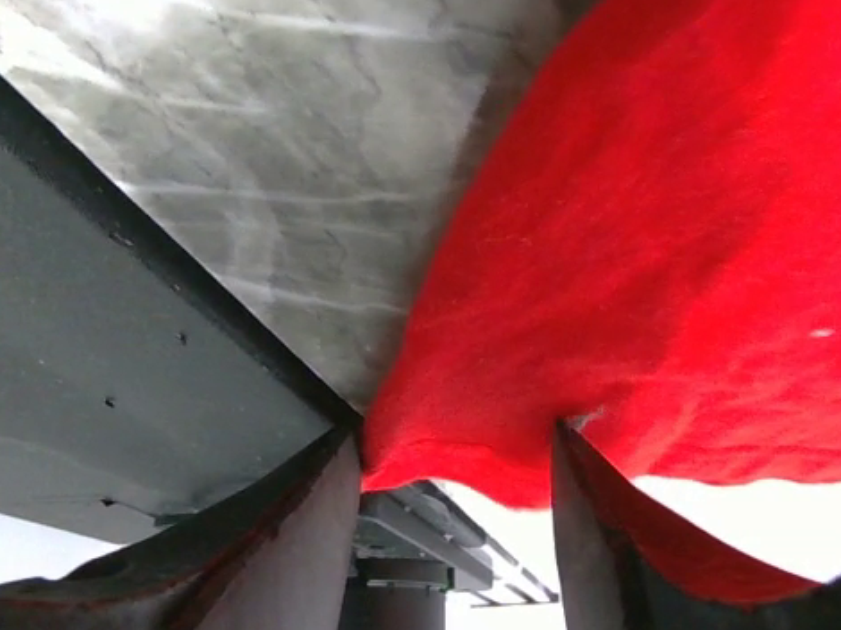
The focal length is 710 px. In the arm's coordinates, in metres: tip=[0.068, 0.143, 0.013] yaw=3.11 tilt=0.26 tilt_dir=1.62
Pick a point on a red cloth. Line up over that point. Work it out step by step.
Red cloth: pixel (739, 242)
Going straight down, the gripper lands at: (452, 438)
Offset right in the picture ~ 0.039 m
Offset up in the picture ~ 0.068 m
Picture right, in the arm's axes = (cos(yaw), sin(yaw)) = (cos(3.11), sin(3.11)) = (-1.000, 0.032)
Picture up, in the arm's axes = (-sin(yaw), cos(yaw)) = (-0.032, -1.000)
Move = offset right * picture right + offset up * picture up = 0.039 * (-1.000, 0.032) + 0.068 * (-0.032, -1.000) = (-0.041, -0.067) m
New position = tip + move = (0.068, 0.143) + (-0.041, -0.067) = (0.027, 0.076) m
Distance to move = sqrt((-0.041)**2 + (-0.067)**2) = 0.079 m
Lined up to begin with (within 0.02 m)? 0.079 >= 0.02, so no
